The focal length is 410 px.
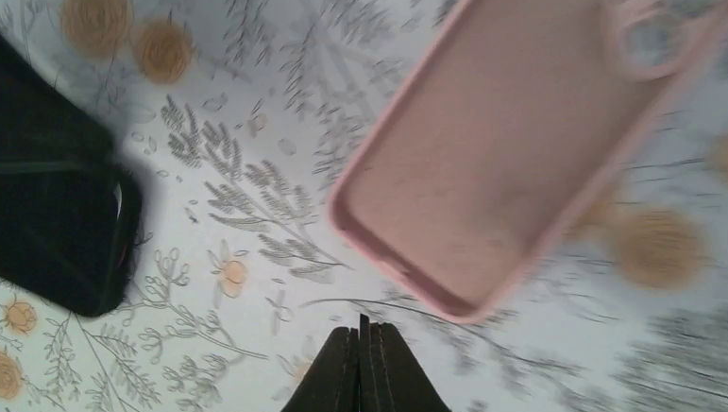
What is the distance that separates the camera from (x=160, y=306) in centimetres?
19.4

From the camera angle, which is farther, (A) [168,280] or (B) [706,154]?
(A) [168,280]

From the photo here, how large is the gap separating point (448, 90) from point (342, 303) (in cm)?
9.7

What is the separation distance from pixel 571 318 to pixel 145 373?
0.198 meters

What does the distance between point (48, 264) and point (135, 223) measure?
0.175 feet

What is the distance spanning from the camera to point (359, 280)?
170 mm

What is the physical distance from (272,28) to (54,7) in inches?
4.50

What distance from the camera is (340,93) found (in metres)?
0.163

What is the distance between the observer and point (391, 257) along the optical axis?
161 millimetres

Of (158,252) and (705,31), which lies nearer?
(705,31)

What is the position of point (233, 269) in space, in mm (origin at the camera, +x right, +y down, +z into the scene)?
(-59, 29, 183)

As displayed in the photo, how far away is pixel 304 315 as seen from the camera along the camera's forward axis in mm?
178

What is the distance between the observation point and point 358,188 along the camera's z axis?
0.163m

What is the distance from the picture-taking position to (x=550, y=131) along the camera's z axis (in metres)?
0.145

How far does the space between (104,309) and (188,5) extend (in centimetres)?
14.7

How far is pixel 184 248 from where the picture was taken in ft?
0.616

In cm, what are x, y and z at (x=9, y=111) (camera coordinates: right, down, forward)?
(-12.6, -3.3, 14.1)

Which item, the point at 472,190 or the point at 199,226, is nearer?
the point at 472,190

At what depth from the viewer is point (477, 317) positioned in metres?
0.159

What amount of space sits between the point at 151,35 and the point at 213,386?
0.166 m

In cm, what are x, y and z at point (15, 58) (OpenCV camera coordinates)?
(-14.7, -6.2, 16.7)
